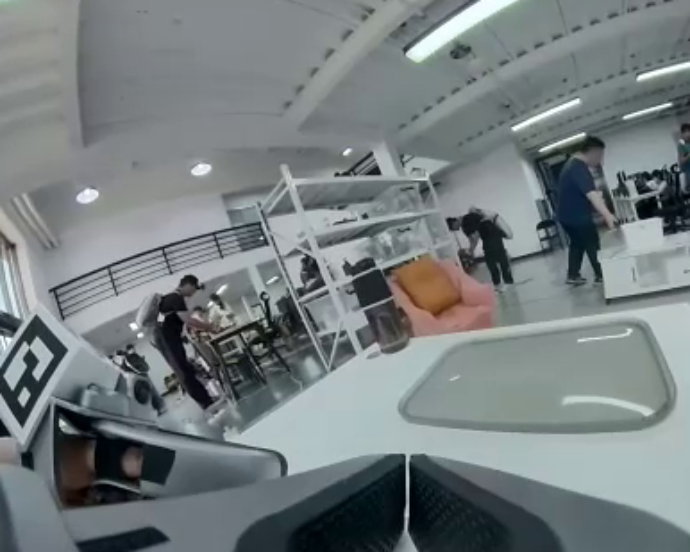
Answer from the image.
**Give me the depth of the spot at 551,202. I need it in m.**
4.962 m.

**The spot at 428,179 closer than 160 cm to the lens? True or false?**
False.

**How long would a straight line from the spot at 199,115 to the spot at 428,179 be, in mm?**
2558 mm.

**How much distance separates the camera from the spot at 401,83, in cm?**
288.4 cm.

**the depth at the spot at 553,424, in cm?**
19.2 cm.

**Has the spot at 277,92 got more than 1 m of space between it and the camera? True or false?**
True.

